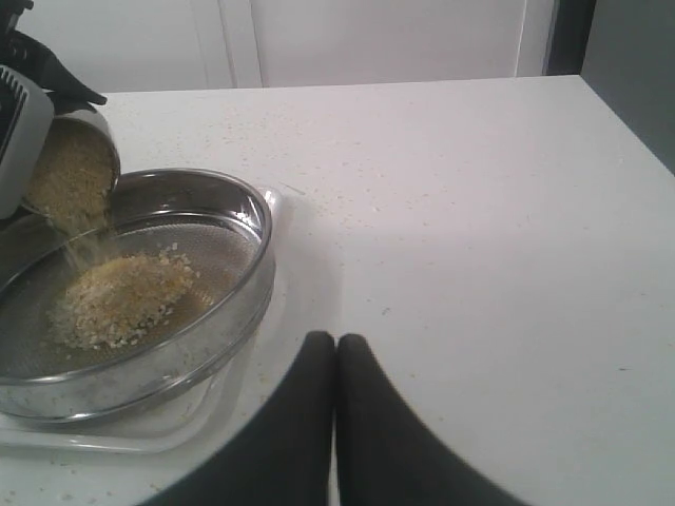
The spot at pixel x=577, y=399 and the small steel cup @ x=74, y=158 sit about 33.5 cm from each other.
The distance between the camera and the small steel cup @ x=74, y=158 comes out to 32.8 cm.
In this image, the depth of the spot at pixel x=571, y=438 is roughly 28.3 cm.
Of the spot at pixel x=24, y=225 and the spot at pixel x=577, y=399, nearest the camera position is the spot at pixel x=577, y=399.
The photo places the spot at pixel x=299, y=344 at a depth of 34.8 cm.
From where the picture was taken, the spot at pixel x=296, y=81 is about 81.0 cm away.
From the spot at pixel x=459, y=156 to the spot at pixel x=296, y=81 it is 36.9 cm.
